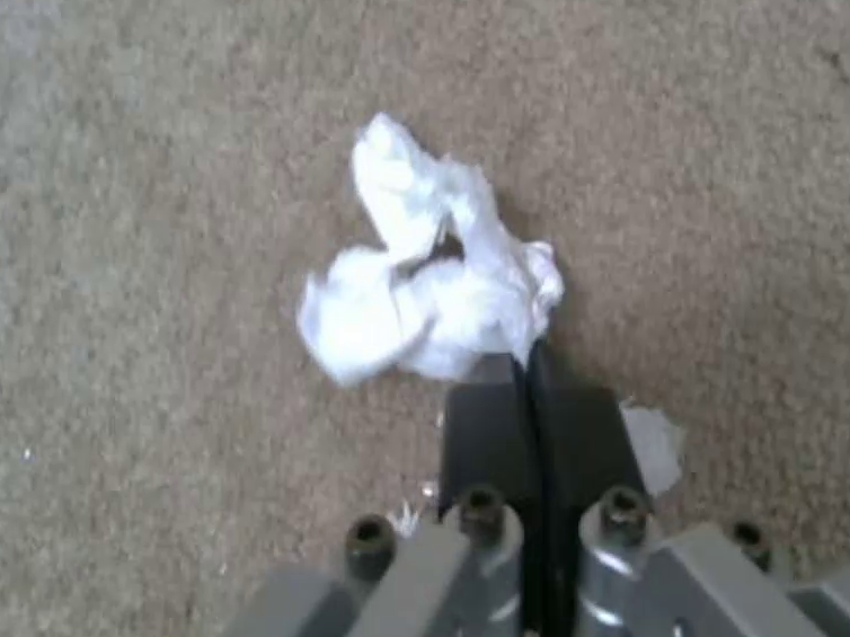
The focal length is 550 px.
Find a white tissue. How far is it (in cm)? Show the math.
Position in the image: (389, 307)
Opposite edges: (357, 247), (549, 315)
Span in the image = sqrt((549 - 357)**2 + (315 - 247)**2) = 204 px
Physical span ~ 5.1 cm
Depth = focal length * physical span / span in the image = 550 * 5.1 / 204 = 13.8 cm
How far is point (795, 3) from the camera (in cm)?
13.0
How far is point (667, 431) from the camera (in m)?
0.125
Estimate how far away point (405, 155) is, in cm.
13.4
